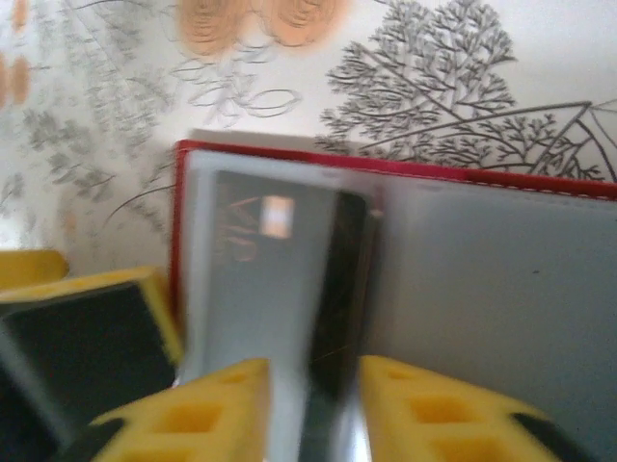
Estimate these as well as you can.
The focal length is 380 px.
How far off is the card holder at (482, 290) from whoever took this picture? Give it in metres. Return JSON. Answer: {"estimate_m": 0.084}
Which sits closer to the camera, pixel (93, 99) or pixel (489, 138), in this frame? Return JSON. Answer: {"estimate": "pixel (489, 138)"}
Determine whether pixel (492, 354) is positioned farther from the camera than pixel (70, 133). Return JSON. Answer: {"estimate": false}
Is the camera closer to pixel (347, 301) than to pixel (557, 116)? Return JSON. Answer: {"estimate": false}
